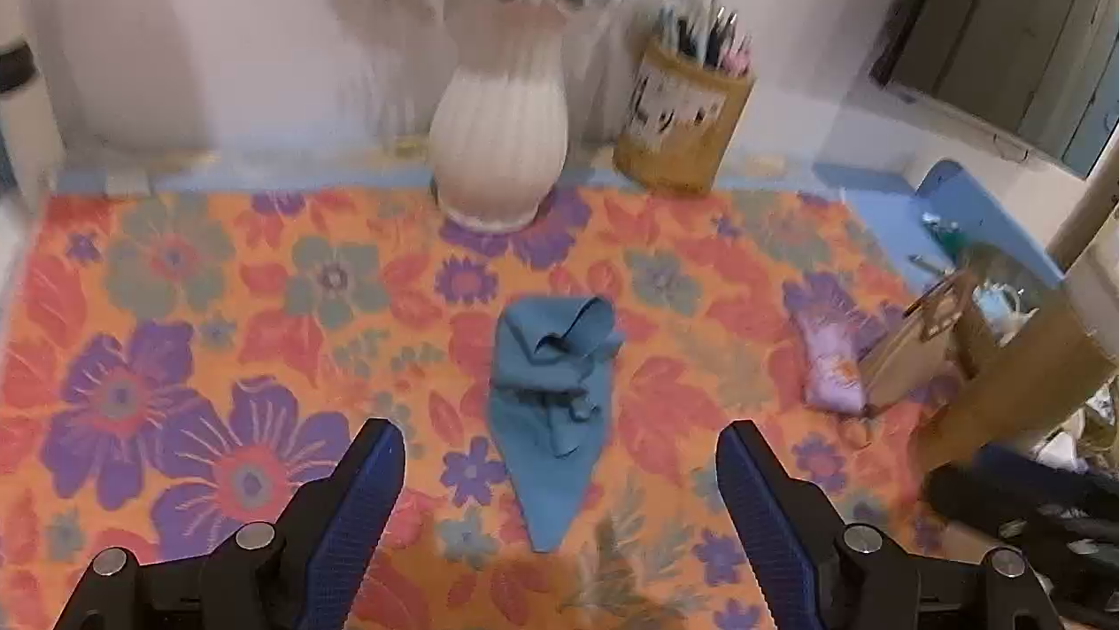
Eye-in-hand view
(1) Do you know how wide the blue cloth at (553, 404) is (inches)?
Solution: 2.5 in
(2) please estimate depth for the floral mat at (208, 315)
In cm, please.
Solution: 27.1 cm
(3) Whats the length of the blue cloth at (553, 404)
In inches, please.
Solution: 4.8 in
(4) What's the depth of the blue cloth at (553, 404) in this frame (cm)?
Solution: 27.4 cm
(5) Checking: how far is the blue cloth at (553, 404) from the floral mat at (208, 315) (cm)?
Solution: 20.5 cm
